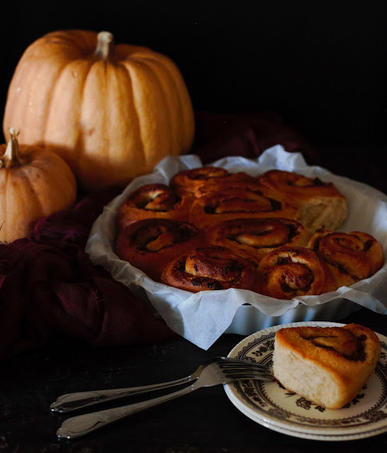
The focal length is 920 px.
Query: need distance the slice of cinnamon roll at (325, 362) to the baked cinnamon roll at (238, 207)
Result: approximately 266 mm
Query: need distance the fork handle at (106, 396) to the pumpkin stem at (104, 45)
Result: approximately 458 mm
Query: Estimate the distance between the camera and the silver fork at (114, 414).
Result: approximately 643 mm
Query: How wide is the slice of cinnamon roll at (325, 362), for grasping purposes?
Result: approximately 74 mm
